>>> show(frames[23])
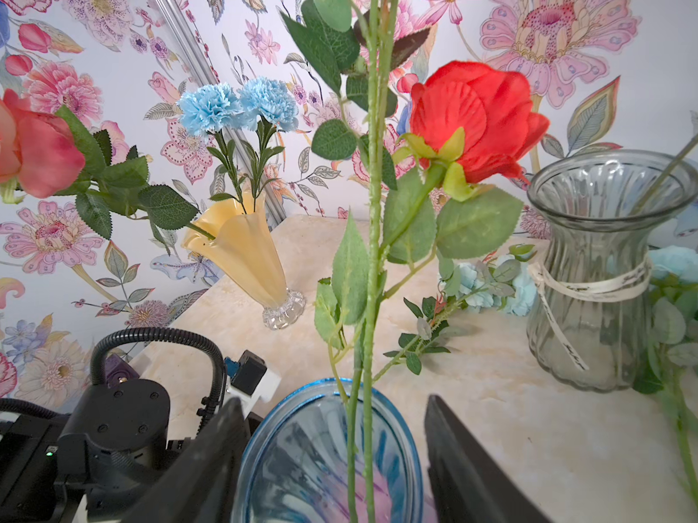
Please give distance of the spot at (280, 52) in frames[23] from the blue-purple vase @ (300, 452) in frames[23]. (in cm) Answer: 65.0
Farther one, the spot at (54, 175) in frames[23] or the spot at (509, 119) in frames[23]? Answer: spot at (54, 175) in frames[23]
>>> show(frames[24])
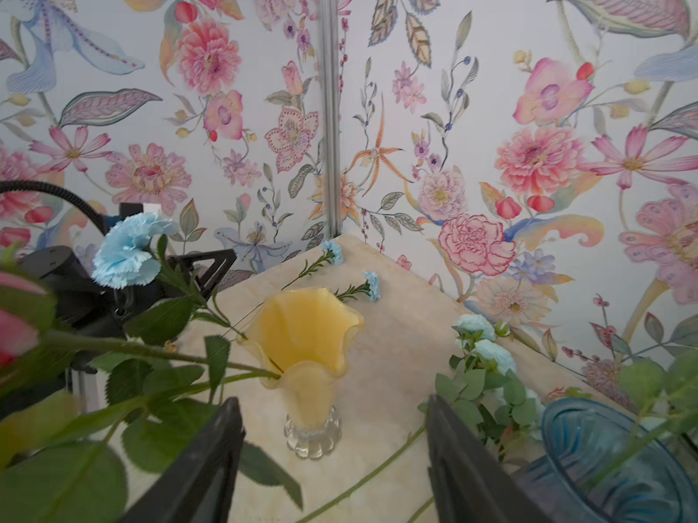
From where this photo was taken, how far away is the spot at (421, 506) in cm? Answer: 41.3
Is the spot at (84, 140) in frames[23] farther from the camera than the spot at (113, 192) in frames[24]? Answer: no
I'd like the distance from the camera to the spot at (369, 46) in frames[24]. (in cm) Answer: 63.5
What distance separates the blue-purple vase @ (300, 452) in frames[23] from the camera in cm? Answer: 18.4
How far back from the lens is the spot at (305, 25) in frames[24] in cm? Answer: 66.4
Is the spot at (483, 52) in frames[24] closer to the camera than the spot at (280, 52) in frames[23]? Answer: yes
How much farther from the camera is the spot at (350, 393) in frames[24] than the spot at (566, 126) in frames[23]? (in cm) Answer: 14.0
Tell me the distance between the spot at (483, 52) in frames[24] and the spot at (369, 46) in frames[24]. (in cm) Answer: 26.3
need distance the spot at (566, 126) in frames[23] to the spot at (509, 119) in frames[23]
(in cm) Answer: 31.9
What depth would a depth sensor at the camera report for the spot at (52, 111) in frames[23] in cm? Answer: 54.1
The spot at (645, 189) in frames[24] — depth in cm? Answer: 41.1
